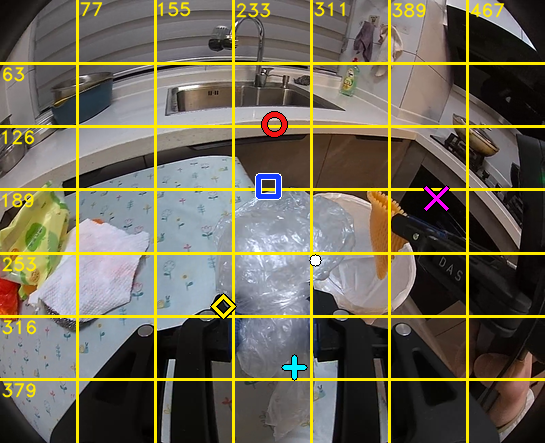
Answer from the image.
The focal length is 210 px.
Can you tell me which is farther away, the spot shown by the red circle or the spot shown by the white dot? The spot shown by the red circle.
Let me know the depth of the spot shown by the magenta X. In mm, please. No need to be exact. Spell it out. Seven hundred twenty-one millimetres.
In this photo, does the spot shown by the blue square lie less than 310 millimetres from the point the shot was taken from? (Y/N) N.
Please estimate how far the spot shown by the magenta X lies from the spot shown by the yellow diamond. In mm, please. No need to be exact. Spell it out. Nine hundred ninety millimetres.
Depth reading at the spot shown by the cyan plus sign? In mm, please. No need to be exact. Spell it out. Eighty-two millimetres.
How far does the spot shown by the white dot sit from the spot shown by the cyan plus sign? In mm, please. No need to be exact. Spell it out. Fifty-five millimetres.
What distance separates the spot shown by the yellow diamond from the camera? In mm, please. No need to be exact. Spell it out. Eighty-nine millimetres.
